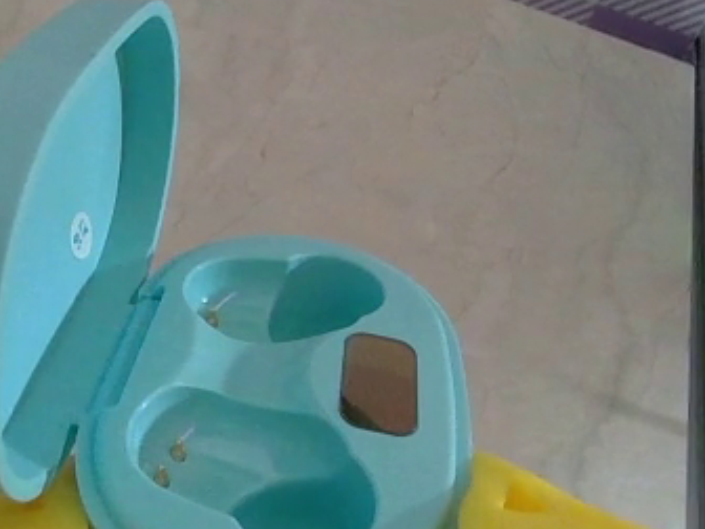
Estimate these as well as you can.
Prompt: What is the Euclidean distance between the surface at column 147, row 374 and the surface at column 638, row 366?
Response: approx. 37.1 centimeters

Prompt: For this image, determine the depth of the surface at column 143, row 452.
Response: approx. 8.1 centimeters

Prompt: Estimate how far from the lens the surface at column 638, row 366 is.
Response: approx. 41.9 centimeters

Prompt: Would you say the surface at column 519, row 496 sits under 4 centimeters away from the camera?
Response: nope

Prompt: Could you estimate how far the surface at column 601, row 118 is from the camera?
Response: approx. 57.6 centimeters

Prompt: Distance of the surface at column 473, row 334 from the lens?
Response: approx. 40.6 centimeters

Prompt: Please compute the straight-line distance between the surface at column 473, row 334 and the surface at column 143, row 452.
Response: approx. 33.5 centimeters

